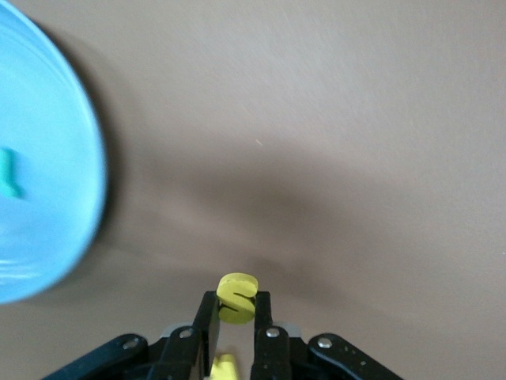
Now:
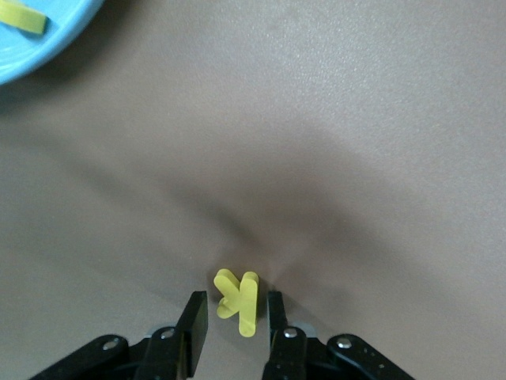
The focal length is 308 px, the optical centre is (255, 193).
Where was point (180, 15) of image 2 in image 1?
[142, 213]
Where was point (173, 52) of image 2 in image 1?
[143, 235]
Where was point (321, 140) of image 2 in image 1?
[248, 268]
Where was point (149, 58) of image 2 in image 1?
[129, 241]
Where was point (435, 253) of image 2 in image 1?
[340, 321]
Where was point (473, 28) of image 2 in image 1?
[319, 191]
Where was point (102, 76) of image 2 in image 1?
[102, 256]
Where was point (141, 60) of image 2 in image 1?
[124, 243]
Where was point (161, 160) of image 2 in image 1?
[151, 297]
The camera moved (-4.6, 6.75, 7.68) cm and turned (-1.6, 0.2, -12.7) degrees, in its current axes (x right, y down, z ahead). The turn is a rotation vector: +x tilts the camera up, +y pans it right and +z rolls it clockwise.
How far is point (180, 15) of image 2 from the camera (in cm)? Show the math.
Match in image 1: (142, 213)
Lens distortion: small
Without the rotation = (142, 213) rotated by (1.6, -0.2, 12.7) degrees = (140, 179)
Disparity in y = 179 - 15 = 164 px
Pixels from centre = 179 - 193 = -14 px
Depth = (focal length * move down - pixels from centre * move ahead) / disparity = (308 * 6.75 - (-14) * 7.68) / 164 = (2079 - (-107.52)) / 164 = 2186.52 / 164 = 13.3 cm
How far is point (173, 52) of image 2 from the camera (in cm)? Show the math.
Match in image 1: (143, 235)
Lens distortion: small
Without the rotation = (143, 235) rotated by (1.6, -0.2, 12.7) degrees = (137, 201)
Disparity in y = 201 - 52 = 149 px
Pixels from centre = 201 - 193 = 8 px
Depth = (focal length * move down - pixels from centre * move ahead) / disparity = (308 * 6.75 - 8 * 7.68) / 149 = (2079 - 61.44) / 149 = 2017.56 / 149 = 13.5 cm
